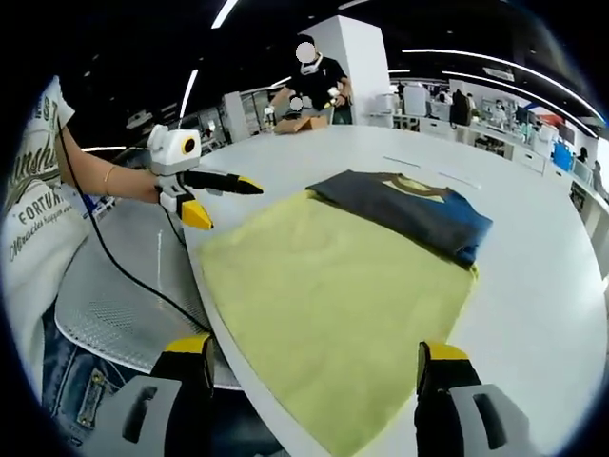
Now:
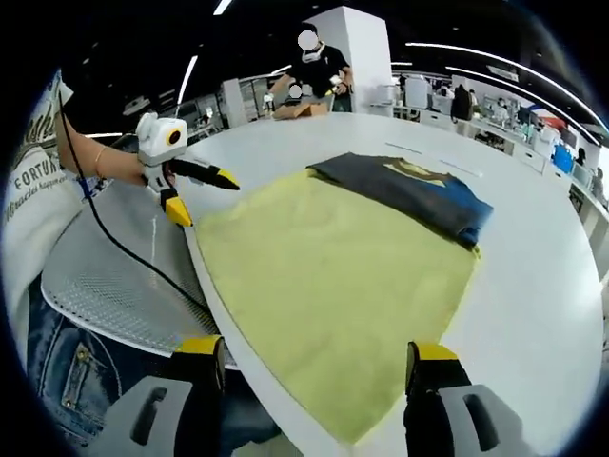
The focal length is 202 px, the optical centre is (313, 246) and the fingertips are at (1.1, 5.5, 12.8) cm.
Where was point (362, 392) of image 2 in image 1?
[357, 413]
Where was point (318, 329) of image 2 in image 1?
[316, 351]
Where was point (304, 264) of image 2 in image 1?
[302, 288]
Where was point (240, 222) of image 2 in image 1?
[242, 246]
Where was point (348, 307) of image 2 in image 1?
[345, 331]
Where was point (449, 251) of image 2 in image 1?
[446, 272]
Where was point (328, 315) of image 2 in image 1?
[326, 338]
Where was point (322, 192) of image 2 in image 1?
[320, 214]
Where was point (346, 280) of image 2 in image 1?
[344, 304]
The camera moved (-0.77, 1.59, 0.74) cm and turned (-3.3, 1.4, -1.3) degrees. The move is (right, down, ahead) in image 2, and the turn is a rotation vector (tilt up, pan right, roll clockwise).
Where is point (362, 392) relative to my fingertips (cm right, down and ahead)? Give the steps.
Match in image 1: (357, 413)
Lens distortion: large, but it has little effect on this depth
With the camera's turn undone = (357, 413) rotated by (3.3, -1.4, 1.3) degrees = (347, 394)
Shift in x = 347 − 362 = -15 px
Pixels from centre = 347 − 313 = 34 px
Depth = (focal length × move right − pixels from centre × move ahead) ÷ shift = (202 × (-0.77) − 34 × 0.74) ÷ (-15) = (-155.54 − 25.16) ÷ (-15) = -180.7 ÷ (-15) = 12.0 cm
Right of the camera ≈ 3.7 cm
Down from the camera ≈ 11.0 cm
From the fingertips = (right, down, depth) − fingertips = (3.7, 11.0, 12.0) − (1.1, 5.5, 12.8) = (2.6, 5.5, -0.8) cm
If I closed now, would that point be between the fingertips? no
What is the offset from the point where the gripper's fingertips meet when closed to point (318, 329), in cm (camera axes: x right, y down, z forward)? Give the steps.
Match in image 1: (316, 351)
Lens distortion: too large to triangulate
Estimated depth ≈ 15.7 cm
Right of the camera ≈ 0.4 cm
Down from the camera ≈ 6.9 cm
From the fingertips = (right, down, depth) − fingertips = (0.4, 6.9, 15.7) − (1.1, 5.5, 12.8) = (-0.7, 1.4, 2.9) cm
If I closed now, would that point be between the fingertips? no
